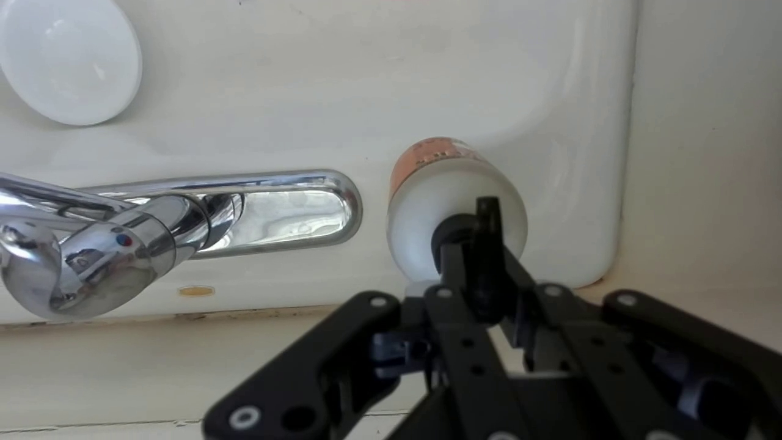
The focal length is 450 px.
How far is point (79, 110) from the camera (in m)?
0.455
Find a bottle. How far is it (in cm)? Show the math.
Position in the image: (446, 195)
Opposite edges: (386, 227), (512, 184)
Span in pixels = √((512 − 386)² + (227 − 184)²) = 133 px
Physical span ≈ 5.9 cm
Depth = focal length × physical span / span in pixels = 450 × 5.9 / 133 = 20.0 cm
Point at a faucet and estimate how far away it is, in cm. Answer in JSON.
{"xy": [147, 241], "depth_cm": 25.1}
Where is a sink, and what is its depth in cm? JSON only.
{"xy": [293, 91], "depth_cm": 48.6}
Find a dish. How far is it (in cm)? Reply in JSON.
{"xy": [70, 61], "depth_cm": 44.9}
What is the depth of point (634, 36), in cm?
29.1
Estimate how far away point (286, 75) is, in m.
0.483
